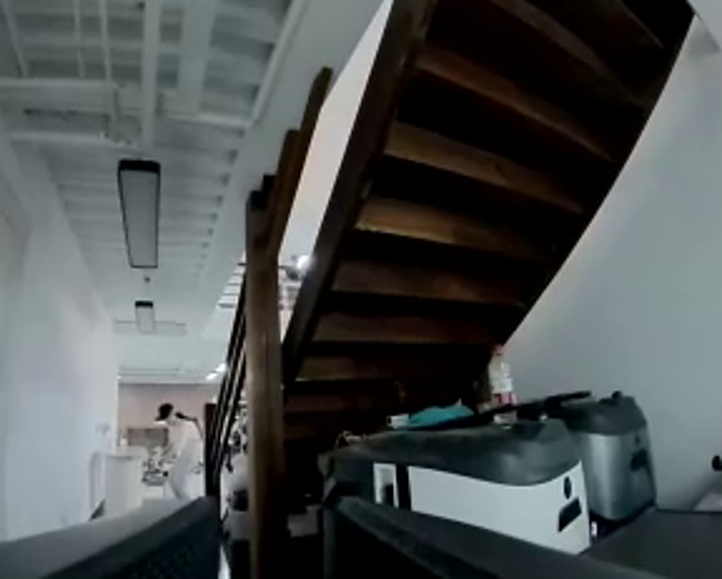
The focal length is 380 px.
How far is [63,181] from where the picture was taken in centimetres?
188.9

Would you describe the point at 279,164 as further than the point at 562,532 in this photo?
Yes

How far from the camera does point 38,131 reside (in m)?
1.235

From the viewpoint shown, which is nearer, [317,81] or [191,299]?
[317,81]

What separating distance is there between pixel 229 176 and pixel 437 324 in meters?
1.488

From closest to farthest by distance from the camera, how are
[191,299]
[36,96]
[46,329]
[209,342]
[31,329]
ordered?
[36,96] < [31,329] < [46,329] < [191,299] < [209,342]

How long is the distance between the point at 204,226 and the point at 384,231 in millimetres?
1843

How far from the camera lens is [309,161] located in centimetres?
165.7

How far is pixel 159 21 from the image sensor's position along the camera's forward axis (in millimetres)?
926

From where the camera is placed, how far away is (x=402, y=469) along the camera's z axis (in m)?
0.849

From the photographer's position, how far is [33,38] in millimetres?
1030

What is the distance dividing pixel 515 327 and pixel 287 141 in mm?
1523

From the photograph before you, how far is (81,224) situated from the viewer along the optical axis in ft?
7.668

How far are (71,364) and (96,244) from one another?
3.335ft

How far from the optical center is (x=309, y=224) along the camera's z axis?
71.12 inches

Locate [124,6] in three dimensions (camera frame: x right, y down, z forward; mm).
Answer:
(-834, -1111, 1077)

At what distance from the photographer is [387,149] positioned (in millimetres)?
1196

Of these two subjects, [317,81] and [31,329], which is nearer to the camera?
[317,81]

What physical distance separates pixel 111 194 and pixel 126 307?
2307mm

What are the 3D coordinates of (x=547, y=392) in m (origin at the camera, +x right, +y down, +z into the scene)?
(0.987, 0.516, 1.905)

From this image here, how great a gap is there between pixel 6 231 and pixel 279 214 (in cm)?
128.5

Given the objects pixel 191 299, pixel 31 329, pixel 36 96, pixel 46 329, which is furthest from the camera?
pixel 191 299

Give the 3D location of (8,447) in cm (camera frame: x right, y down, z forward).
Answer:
(-162.9, 74.4, 120.6)
